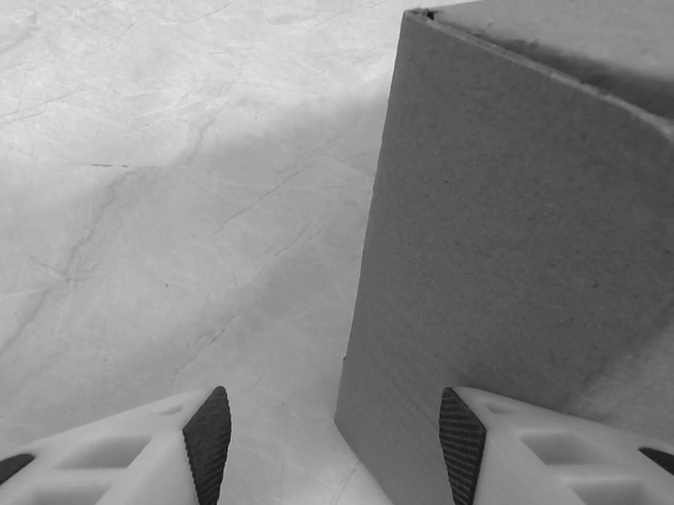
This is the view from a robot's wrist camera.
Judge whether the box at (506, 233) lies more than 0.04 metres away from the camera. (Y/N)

Y

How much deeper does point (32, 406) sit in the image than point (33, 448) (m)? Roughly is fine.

0.09 metres

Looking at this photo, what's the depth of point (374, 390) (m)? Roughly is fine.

0.13 metres

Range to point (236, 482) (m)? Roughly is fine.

0.16 metres

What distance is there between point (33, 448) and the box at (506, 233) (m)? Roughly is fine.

0.08 metres

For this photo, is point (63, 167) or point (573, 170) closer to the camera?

Point (573, 170)

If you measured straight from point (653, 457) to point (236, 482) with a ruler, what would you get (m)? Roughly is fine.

0.14 metres

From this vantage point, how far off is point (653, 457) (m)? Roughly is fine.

0.06 metres

